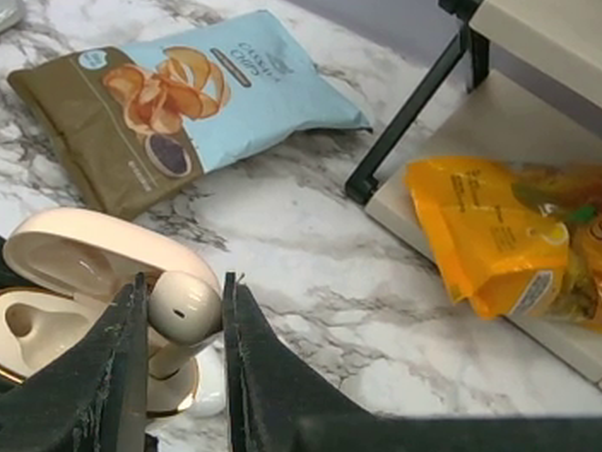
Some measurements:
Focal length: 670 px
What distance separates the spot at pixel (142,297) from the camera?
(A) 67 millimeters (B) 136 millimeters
B
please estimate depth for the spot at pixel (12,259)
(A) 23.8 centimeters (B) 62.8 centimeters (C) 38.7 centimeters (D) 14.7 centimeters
D
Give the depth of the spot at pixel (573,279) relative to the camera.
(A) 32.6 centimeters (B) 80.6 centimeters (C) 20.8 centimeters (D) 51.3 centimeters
D
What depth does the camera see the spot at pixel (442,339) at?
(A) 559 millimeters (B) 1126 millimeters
A
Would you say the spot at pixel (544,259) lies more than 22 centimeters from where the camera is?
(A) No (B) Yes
B
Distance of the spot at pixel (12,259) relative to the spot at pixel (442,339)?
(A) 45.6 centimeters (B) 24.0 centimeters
A
